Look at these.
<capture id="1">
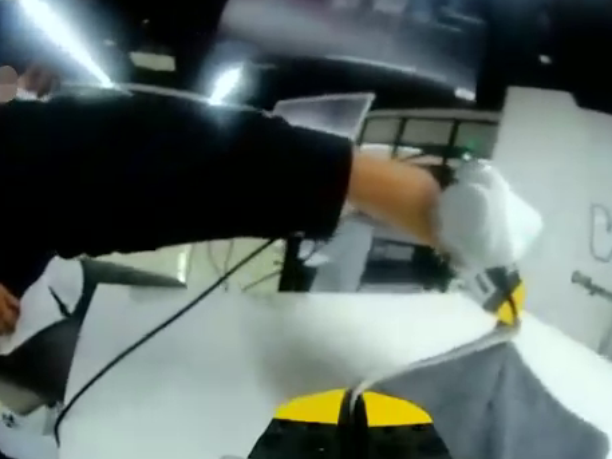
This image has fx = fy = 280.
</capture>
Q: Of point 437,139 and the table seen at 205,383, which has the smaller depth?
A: table seen at 205,383
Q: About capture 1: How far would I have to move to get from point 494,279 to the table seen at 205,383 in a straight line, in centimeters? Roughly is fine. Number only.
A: 31
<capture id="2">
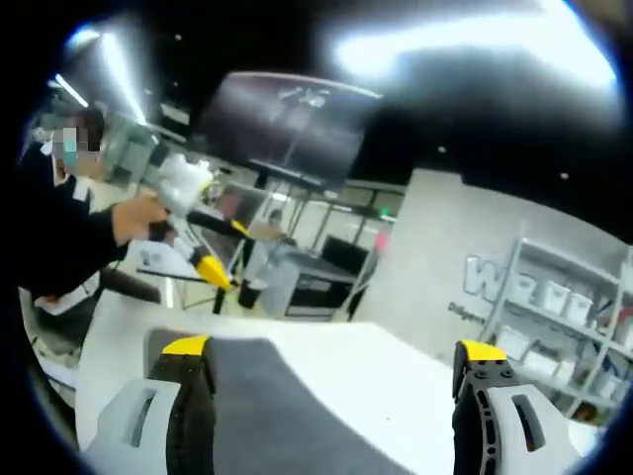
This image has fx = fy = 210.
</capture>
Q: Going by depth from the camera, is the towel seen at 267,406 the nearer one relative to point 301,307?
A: Yes.
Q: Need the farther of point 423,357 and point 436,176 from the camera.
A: point 436,176
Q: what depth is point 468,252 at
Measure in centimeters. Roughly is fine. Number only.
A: 221
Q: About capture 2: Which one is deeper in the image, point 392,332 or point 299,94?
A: point 392,332
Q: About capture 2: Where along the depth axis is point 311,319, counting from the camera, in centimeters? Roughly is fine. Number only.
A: 256
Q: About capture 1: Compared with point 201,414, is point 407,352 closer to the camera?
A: No.
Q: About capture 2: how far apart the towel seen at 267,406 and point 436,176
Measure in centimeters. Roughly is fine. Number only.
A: 315
